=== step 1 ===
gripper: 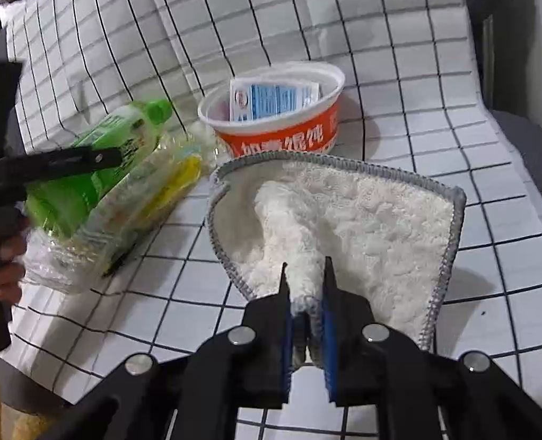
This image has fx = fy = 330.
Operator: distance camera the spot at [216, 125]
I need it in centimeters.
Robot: Around 26.9 cm.
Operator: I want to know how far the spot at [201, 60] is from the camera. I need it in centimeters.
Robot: It's 35.2 cm away.
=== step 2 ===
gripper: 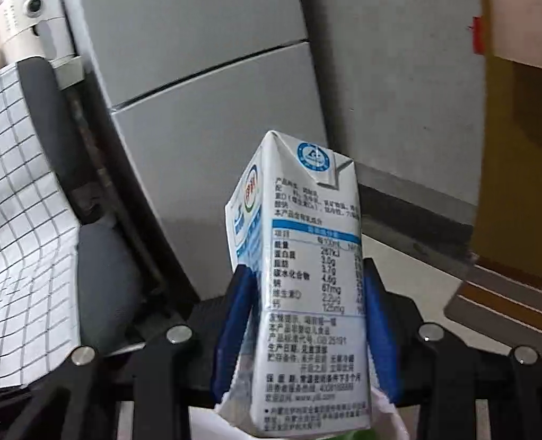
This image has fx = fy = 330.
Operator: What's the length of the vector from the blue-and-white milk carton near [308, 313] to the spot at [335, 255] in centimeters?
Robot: Roughly 2.4 cm in a straight line.
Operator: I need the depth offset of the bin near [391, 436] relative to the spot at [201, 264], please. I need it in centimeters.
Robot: My estimate is -43.9 cm.
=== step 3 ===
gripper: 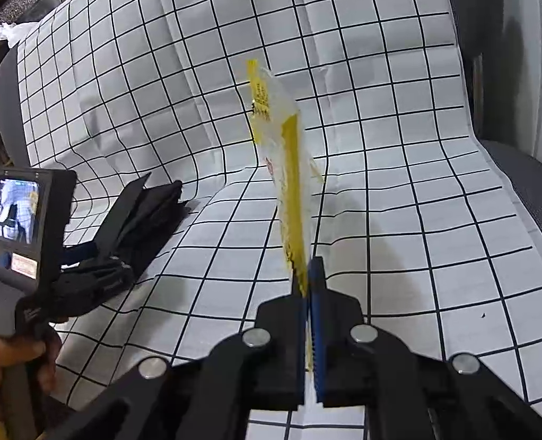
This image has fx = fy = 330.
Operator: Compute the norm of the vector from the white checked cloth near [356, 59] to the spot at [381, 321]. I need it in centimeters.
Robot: About 28.7 cm.
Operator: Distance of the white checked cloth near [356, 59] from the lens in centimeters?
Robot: Approximately 33.5 cm.
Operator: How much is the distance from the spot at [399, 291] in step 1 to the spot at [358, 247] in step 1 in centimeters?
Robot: About 2.7 cm, straight-line.
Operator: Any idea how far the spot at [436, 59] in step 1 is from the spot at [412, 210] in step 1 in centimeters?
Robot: Roughly 24.4 cm.
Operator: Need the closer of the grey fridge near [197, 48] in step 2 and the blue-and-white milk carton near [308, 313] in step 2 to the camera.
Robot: Should be the blue-and-white milk carton.
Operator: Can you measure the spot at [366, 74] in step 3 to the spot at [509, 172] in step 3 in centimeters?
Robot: About 19.7 cm.
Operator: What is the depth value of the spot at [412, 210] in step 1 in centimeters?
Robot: Looks like 14.6 cm.
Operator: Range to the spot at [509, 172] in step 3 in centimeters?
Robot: Estimated at 25.9 cm.
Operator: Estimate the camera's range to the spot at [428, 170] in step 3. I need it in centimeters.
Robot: Roughly 31.4 cm.
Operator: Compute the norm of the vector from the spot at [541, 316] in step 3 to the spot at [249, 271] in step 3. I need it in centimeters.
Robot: Around 22.9 cm, point to point.
